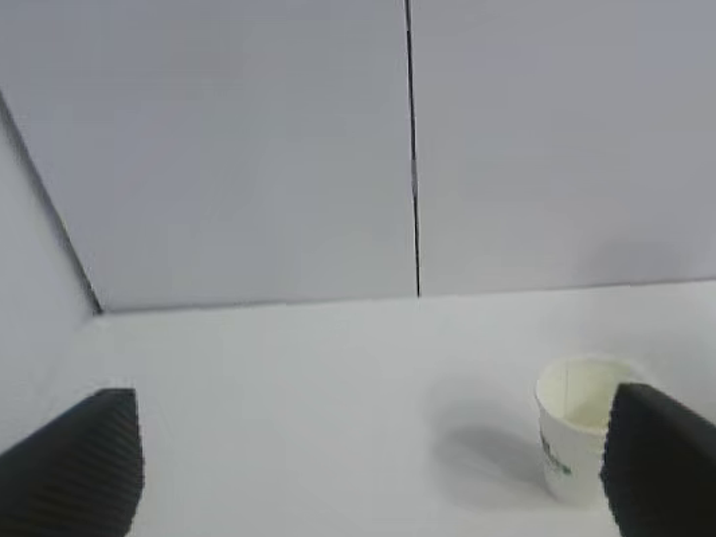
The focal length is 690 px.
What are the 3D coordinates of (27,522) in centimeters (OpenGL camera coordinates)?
(-4.1, -3.2, -8.8)

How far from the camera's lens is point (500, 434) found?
25.59 inches

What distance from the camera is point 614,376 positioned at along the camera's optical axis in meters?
0.560

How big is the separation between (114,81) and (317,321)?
0.333m

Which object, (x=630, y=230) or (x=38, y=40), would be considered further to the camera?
(x=630, y=230)

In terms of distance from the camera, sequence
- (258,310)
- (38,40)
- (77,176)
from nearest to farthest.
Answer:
(38,40) < (77,176) < (258,310)

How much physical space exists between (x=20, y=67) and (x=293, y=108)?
0.249 m

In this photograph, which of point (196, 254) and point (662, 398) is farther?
point (196, 254)

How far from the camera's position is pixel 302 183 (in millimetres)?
719

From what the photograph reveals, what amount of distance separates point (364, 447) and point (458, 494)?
0.100 metres

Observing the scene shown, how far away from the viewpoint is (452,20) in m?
0.607

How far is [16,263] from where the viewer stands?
702 millimetres

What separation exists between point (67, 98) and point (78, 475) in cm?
64.1

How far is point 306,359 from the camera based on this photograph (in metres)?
0.756

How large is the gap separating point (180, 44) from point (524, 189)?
0.362 meters

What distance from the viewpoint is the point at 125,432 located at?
0.386ft

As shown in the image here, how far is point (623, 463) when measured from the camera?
117 millimetres

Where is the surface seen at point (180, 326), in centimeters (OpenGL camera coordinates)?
(-20.7, -6.8, -81.8)

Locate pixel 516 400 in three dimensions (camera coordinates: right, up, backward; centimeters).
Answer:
(15.7, -13.1, -68.3)

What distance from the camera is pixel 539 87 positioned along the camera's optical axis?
644 mm

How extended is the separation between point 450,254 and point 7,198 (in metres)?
0.455

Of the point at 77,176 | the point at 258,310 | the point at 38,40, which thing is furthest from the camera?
the point at 258,310
